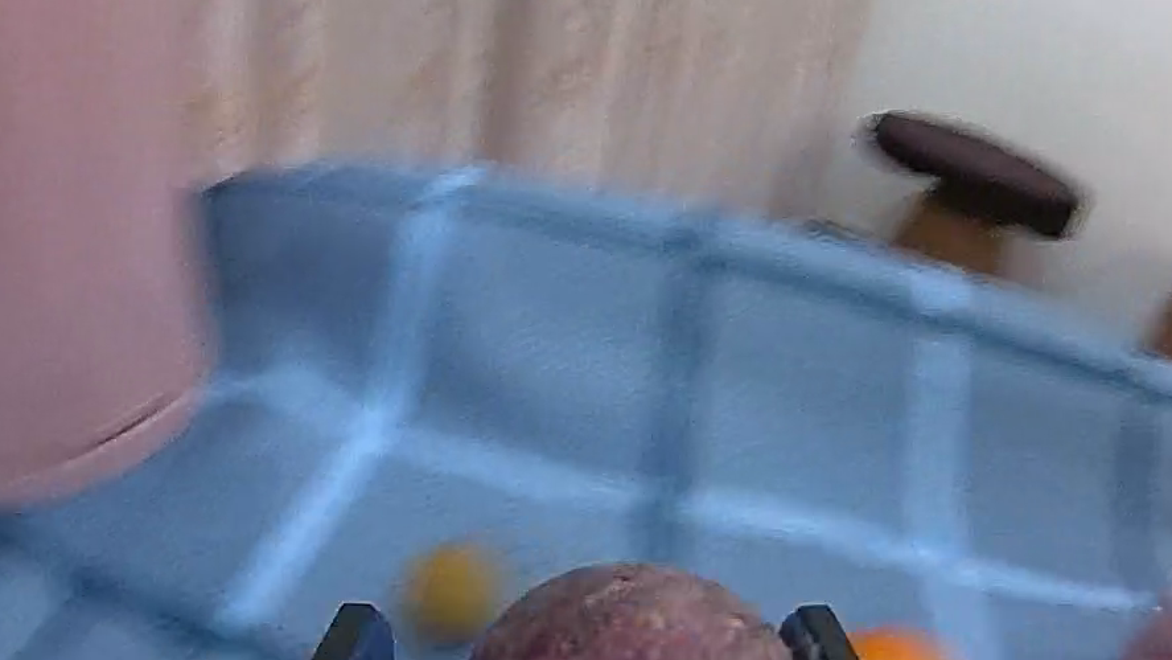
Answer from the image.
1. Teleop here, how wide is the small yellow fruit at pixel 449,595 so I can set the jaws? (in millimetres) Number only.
25
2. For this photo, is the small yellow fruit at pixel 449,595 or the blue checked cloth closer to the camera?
small yellow fruit
